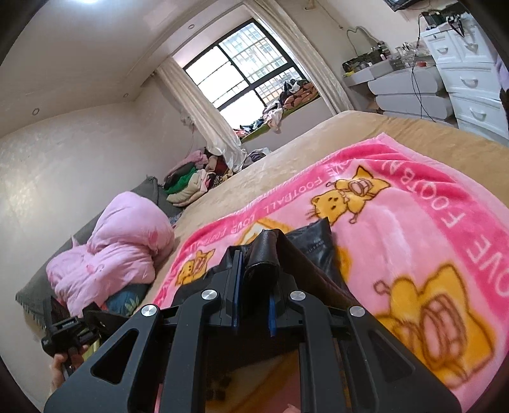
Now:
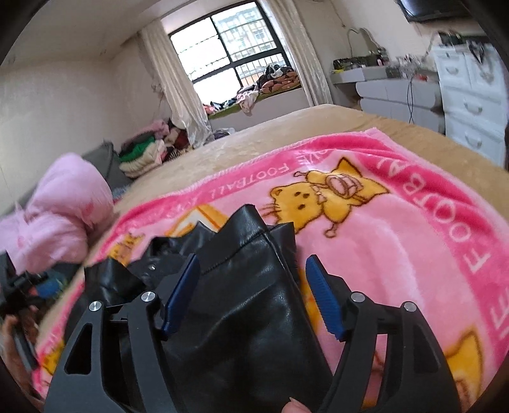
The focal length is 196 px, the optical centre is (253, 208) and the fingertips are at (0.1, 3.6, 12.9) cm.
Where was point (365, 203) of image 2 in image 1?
[374, 197]
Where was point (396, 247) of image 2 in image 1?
[392, 220]
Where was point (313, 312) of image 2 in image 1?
[345, 270]
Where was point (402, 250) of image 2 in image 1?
[396, 221]
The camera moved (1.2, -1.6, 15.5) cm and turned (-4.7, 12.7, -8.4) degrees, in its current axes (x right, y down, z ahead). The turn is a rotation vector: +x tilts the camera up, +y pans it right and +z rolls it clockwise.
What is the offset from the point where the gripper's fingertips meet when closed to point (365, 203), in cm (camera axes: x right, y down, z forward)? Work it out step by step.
Match in image 1: (374, 197)
Lens distortion: too large to triangulate
Depth by eye ≈ 25.8 cm
Right of the camera ≈ 16.8 cm
Down from the camera ≈ -0.7 cm
Offset = (right, down, depth) - fingertips = (16.8, -0.7, 25.8) - (0.1, 3.6, 12.9) = (16.7, -4.3, 12.9) cm
Between the fingers? no
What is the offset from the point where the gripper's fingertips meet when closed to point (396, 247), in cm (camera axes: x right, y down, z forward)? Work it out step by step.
Match in image 1: (392, 220)
Lens distortion: too large to triangulate
Depth by eye ≈ 17.5 cm
Right of the camera ≈ 16.3 cm
Down from the camera ≈ 4.4 cm
Offset = (right, down, depth) - fingertips = (16.3, 4.4, 17.5) - (0.1, 3.6, 12.9) = (16.2, 0.8, 4.6) cm
Between the fingers? no
